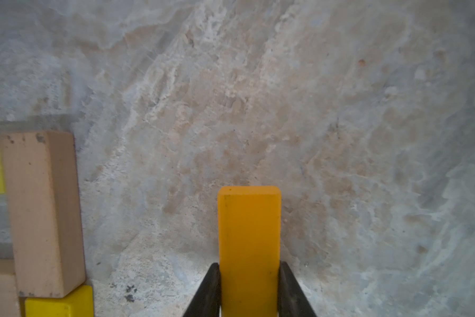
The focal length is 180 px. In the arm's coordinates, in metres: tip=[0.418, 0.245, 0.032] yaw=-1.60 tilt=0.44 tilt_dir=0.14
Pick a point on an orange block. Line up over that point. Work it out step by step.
Orange block: at (249, 225)
Where the gripper would land: (247, 270)
Offset right in the picture ≈ 0.002 m
Offset up in the picture ≈ 0.027 m
Picture right, in the arm's axes = (cos(yaw), sin(yaw)) = (cos(-1.60), sin(-1.60)) = (-0.029, -1.000)
Picture up, in the arm's axes = (-sin(yaw), cos(yaw)) = (1.000, -0.029)
Move = offset right × picture right + offset up × picture up = 0.002 × (-0.029, -1.000) + 0.027 × (1.000, -0.029) = (0.027, -0.003) m
New position = tip + move = (0.418, 0.245) + (0.027, -0.003) = (0.445, 0.242) m
Distance to move = √(0.027² + (-0.003)²) = 0.027 m
Lined up to begin with (within 0.02 m)? 0.027 ≥ 0.02, so no
